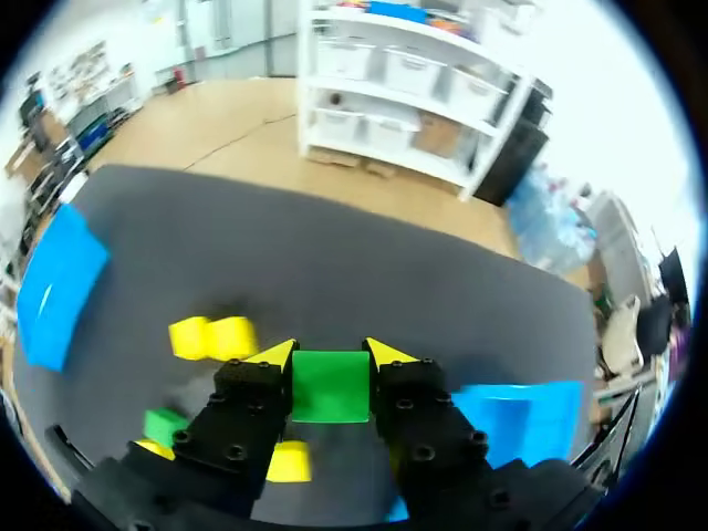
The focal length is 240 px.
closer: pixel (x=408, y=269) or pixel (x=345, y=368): Pixel (x=345, y=368)
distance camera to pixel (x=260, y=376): 7.8 cm
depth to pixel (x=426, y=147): 132.0 cm
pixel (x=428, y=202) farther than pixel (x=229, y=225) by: 109.0 cm
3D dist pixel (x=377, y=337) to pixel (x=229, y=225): 20.5 cm
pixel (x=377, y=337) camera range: 20.5 cm
